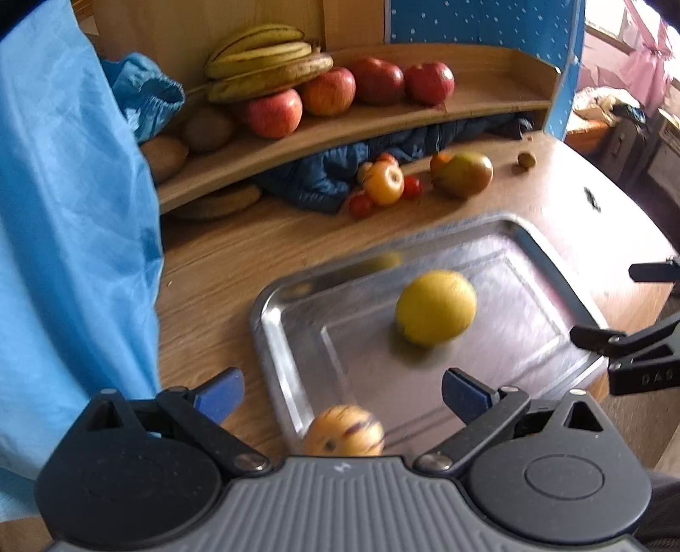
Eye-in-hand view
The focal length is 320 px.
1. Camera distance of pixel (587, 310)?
Estimated at 241mm.
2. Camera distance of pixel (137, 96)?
Estimated at 216mm.
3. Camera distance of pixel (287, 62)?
Estimated at 249mm.
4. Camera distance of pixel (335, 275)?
Estimated at 276mm.
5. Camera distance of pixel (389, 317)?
Estimated at 261mm.
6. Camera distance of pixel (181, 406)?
Estimated at 80mm.
